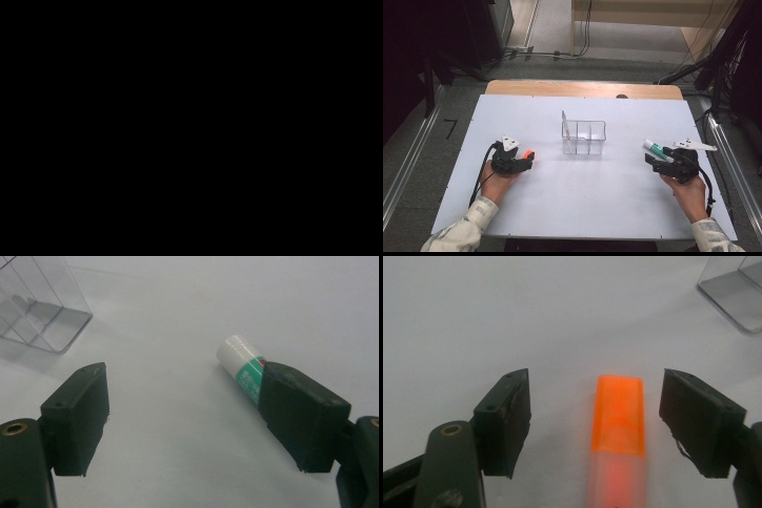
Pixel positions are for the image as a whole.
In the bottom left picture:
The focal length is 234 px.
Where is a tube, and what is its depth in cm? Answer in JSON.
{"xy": [244, 365], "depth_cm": 16.0}
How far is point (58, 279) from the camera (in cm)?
19.4
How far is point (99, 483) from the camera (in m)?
0.153
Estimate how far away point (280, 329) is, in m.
0.204
